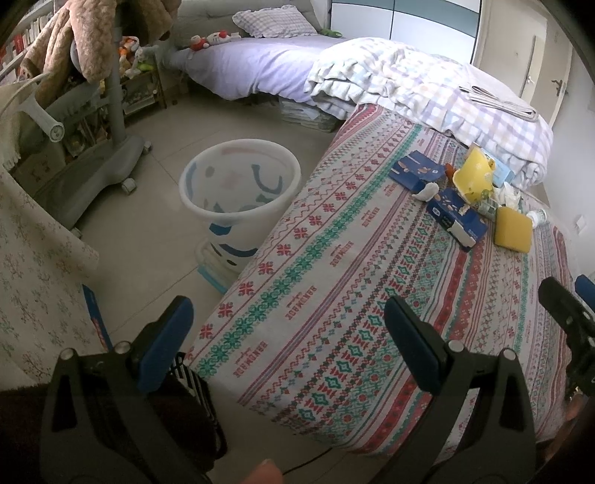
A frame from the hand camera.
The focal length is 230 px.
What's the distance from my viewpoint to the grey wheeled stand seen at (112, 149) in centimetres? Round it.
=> Somewhere near 75 cm.
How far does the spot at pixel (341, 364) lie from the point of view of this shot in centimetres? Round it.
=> Roughly 17 cm from the viewpoint.
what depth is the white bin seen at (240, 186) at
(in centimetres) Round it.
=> 45 cm or so.
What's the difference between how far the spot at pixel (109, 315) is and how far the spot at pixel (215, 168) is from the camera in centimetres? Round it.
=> The spot at pixel (109, 315) is 7 cm farther back.
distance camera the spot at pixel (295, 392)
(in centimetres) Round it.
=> About 16 cm from the camera.
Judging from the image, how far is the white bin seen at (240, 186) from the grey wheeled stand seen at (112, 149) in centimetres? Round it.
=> Close to 81 cm.
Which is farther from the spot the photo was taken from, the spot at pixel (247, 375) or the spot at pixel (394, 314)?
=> I think the spot at pixel (247, 375).
